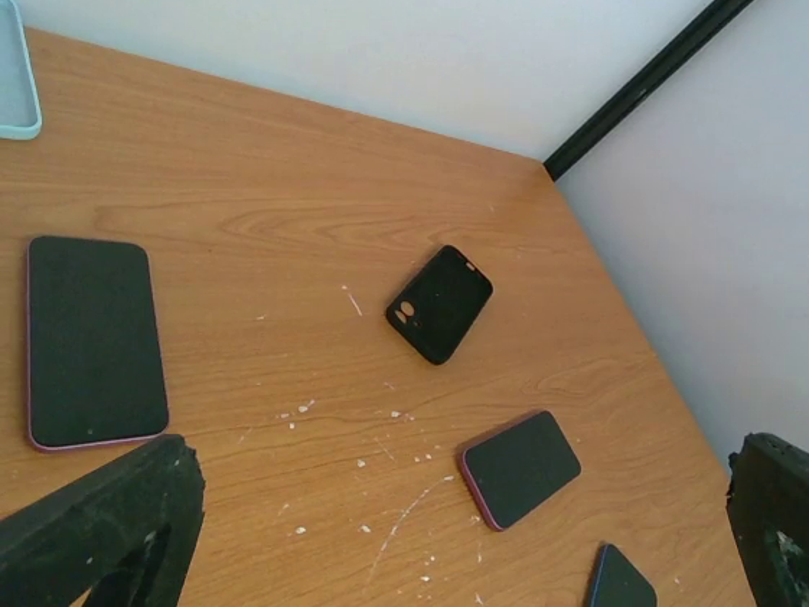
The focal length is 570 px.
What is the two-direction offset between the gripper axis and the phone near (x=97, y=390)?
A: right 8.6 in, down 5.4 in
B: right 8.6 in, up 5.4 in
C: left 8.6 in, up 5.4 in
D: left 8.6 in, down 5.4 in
D
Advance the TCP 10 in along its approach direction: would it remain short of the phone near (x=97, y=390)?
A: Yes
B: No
B
